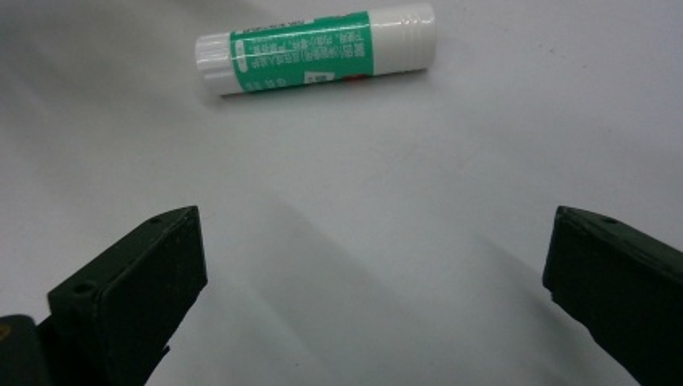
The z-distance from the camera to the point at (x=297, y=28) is 13.8 centimetres.
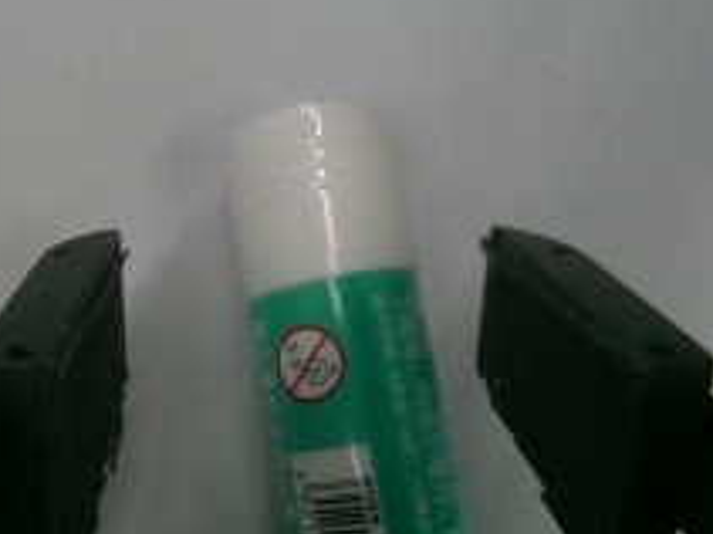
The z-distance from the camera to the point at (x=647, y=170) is 14.2 centimetres.
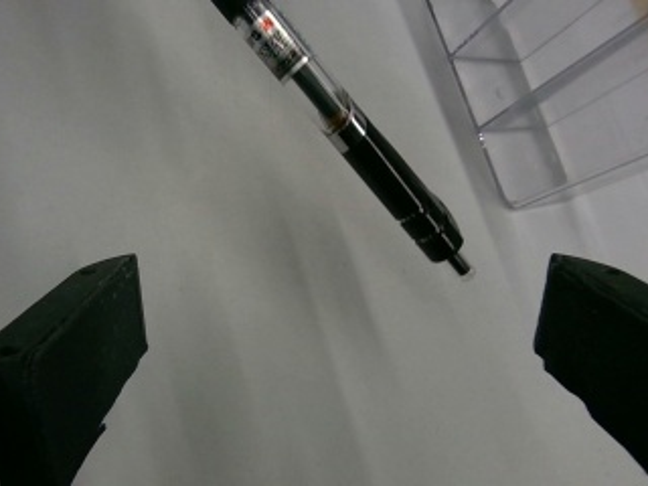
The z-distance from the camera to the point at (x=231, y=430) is 12.9 centimetres.
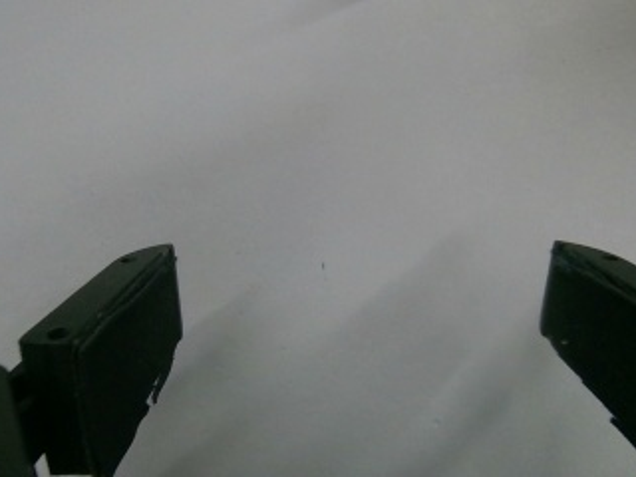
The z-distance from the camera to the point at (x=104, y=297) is 6.7 centimetres.
